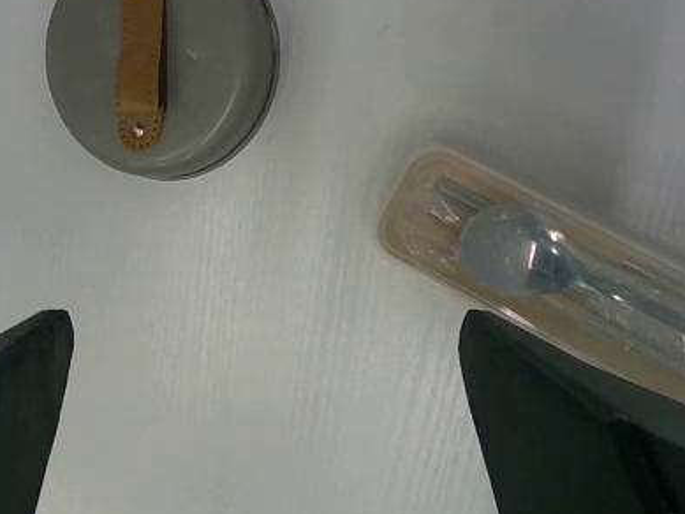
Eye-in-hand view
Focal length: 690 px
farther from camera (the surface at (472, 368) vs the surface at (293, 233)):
the surface at (293, 233)
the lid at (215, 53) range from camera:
11.1 inches
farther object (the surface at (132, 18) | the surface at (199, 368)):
the surface at (199, 368)
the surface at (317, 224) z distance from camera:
12.2 inches
